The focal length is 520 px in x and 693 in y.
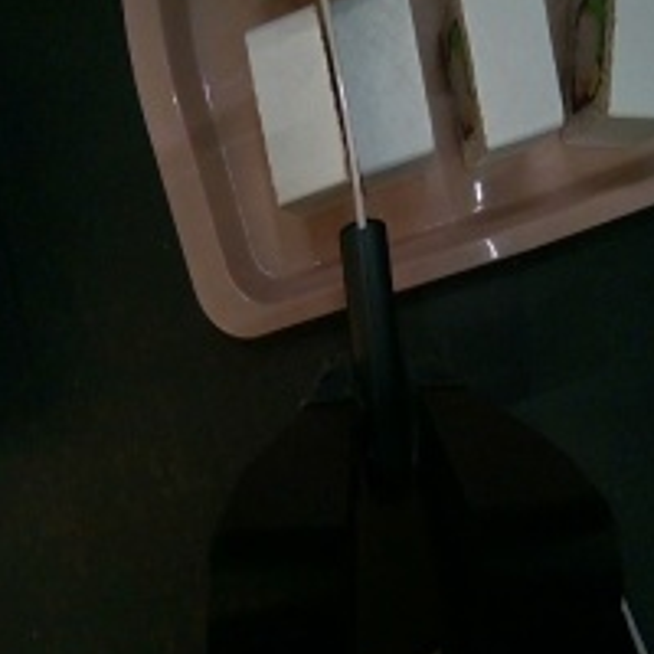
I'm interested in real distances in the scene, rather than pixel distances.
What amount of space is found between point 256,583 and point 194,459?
133 millimetres

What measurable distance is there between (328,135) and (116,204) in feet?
0.313

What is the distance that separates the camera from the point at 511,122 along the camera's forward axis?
0.143m

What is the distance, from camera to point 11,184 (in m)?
0.203

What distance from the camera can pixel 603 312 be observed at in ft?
0.579

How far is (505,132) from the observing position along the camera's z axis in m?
0.144

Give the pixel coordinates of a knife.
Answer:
[361,276]

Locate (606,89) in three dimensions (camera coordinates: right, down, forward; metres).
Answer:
(0.080, -0.051, 0.141)

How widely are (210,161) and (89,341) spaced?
0.071m

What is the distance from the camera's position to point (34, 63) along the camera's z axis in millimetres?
200

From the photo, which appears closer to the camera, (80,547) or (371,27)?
(371,27)

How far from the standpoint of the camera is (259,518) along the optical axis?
7.7 cm

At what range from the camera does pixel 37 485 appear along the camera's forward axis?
207 millimetres

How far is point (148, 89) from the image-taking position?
0.182 meters

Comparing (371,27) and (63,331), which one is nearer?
(371,27)

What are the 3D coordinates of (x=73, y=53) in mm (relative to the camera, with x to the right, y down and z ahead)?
(-95, -77, 198)

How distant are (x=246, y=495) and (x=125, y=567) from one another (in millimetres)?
147
